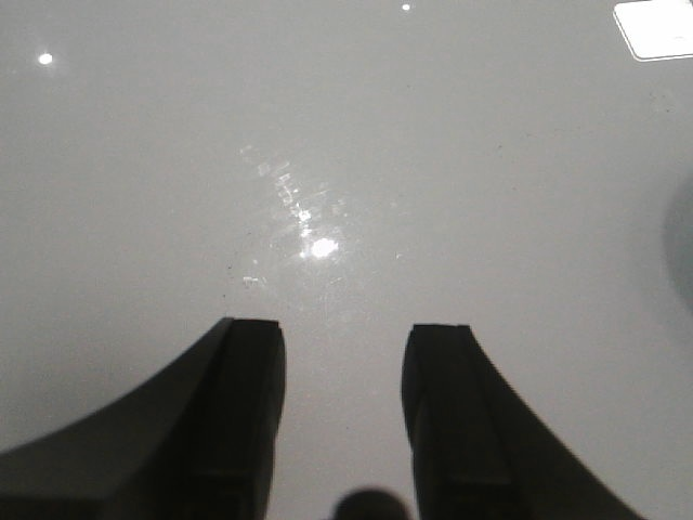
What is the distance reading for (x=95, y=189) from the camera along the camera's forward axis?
409 millimetres

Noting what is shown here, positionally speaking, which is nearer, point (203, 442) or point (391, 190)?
point (203, 442)

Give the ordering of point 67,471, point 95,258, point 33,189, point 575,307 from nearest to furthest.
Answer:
point 67,471 < point 575,307 < point 95,258 < point 33,189

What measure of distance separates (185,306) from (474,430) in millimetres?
299

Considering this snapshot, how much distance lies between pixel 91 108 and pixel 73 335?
0.21 m

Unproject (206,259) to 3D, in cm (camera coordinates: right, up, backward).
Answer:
(-9.8, -1.6, -37.0)

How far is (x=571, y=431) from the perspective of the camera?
0.981ft

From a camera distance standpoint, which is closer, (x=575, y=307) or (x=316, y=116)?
(x=575, y=307)

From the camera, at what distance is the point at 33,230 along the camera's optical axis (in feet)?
1.29

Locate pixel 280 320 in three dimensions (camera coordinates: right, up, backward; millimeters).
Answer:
(-43, -54, -343)

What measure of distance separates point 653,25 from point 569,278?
26.8cm

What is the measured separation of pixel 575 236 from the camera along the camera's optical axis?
361mm

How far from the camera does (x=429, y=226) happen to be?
372 mm

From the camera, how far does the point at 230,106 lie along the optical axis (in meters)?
0.45

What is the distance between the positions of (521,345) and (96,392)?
0.855 ft

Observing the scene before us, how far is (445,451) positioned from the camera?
0.08 meters

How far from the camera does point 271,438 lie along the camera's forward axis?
97 mm

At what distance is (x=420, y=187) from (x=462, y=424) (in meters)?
0.32

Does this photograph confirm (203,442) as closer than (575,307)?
Yes

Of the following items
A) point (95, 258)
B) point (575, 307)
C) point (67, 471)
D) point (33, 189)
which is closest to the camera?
point (67, 471)

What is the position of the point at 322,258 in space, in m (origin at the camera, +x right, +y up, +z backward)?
(-0.017, -0.015, -0.364)

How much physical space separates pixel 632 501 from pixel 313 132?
12.51 inches

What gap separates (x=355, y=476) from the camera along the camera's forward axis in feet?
0.96
